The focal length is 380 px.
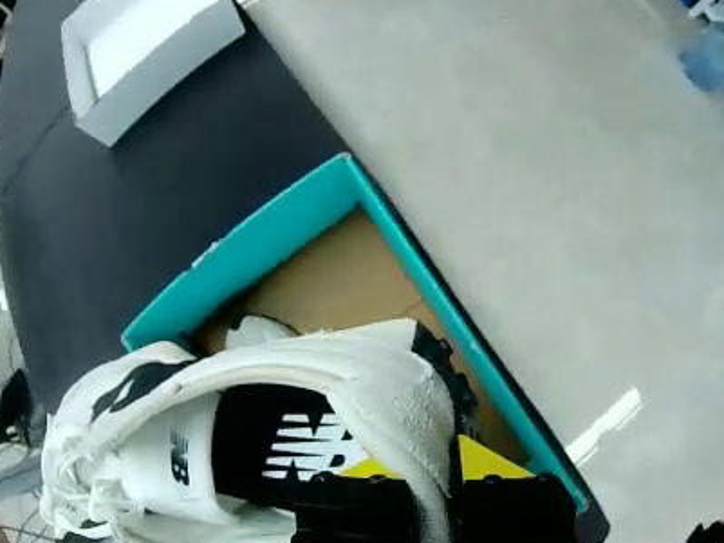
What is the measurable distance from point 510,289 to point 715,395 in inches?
44.10

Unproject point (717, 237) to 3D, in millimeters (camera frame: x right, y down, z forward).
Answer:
(1507, -194, 1116)

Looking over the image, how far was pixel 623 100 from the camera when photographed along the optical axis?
1.220 metres

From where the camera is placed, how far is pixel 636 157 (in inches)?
46.84

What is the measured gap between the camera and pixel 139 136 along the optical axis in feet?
1.737

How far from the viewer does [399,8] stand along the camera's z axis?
1.360m

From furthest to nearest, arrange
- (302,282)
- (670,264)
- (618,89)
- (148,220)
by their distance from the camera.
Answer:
(618,89)
(670,264)
(148,220)
(302,282)

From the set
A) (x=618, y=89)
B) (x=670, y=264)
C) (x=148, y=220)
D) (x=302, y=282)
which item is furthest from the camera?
(x=618, y=89)

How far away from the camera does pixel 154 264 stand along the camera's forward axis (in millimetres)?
501

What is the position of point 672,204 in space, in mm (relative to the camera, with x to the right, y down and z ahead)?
(1225, -307, 1154)

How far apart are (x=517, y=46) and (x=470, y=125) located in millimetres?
474

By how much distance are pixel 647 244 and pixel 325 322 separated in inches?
51.96

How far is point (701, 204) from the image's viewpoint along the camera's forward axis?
1.138 m

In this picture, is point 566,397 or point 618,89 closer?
point 566,397

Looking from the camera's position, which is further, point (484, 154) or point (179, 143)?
point (484, 154)

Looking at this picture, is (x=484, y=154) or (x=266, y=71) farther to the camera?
(x=484, y=154)

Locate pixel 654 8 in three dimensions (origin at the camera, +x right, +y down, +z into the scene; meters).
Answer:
(1.472, -1.539, 1.259)

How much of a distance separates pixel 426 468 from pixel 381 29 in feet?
5.379

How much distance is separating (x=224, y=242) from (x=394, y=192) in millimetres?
994

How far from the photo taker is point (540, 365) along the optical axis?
1157 mm

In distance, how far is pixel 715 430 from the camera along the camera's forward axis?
1.026 meters

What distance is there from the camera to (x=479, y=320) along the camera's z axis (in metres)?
1.195

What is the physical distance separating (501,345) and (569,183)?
0.643 metres
